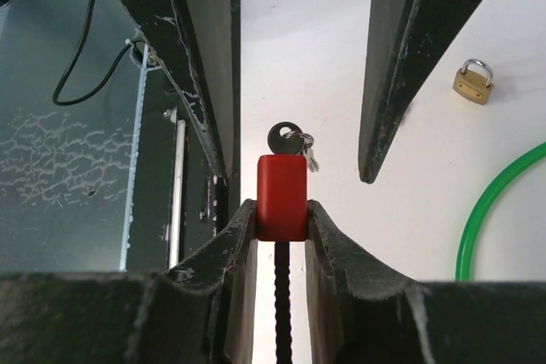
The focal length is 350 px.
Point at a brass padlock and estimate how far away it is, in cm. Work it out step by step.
Position in the image: (473, 86)
Edge pixels: (457, 71), (492, 88)
Size in pixels = sqrt((492 - 457)^2 + (88 - 71)^2) = 39 px
Actual size ≈ 3.7 cm
Distance = focal length * actual size / size in pixels = 350 * 3.7 / 39 = 33.2 cm
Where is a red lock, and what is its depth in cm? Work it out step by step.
Position in the image: (283, 168)
Edge pixels: (281, 154), (282, 241)
Size in pixels = sqrt((282 - 281)^2 + (241 - 154)^2) = 87 px
Actual size ≈ 3.0 cm
Distance = focal length * actual size / size in pixels = 350 * 3.0 / 87 = 12.1 cm
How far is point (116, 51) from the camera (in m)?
0.548
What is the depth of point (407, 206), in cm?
35.3
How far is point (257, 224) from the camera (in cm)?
12.3
